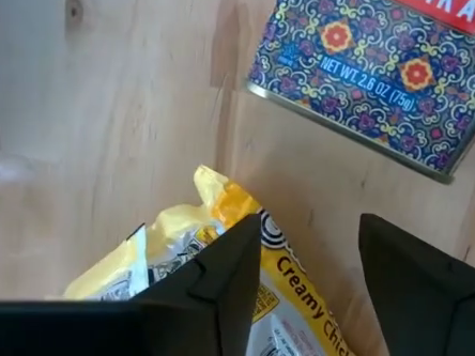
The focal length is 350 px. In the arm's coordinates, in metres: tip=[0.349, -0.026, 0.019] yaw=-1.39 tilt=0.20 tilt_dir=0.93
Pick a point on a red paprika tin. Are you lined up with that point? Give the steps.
Red paprika tin: at (405, 67)
Going straight down, the gripper lands at: (317, 196)
Gap right in the image ~ 0.023 m
Gap up in the image ~ 0.048 m
Image right, in the arm's axes = (cos(yaw), sin(yaw)) = (cos(-1.39), sin(-1.39)) = (0.180, -0.984)
Image up, in the arm's axes = (-sin(yaw), cos(yaw)) = (0.984, 0.180)
Move = gap right * image right + gap up * image up = 0.023 * (0.180, -0.984) + 0.048 * (0.984, 0.180) = (0.051, -0.014) m
New position = tip + move = (0.349, -0.026) + (0.051, -0.014) = (0.400, -0.040) m
Distance to move = sqrt(0.051**2 + (-0.014)**2) = 0.053 m
Lined up (within 0.02 m)? 0.053 >= 0.02, so no
